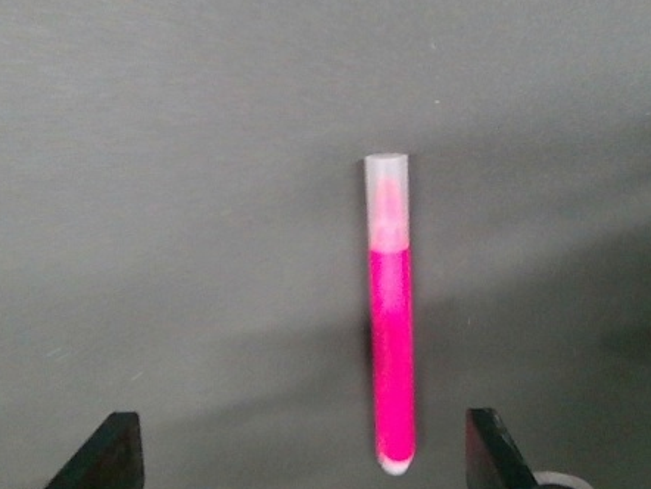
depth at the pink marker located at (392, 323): 226 millimetres
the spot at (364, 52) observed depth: 210 millimetres
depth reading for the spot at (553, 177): 224 millimetres
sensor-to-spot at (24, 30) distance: 205 millimetres
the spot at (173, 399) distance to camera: 245 millimetres
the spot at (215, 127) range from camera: 216 millimetres
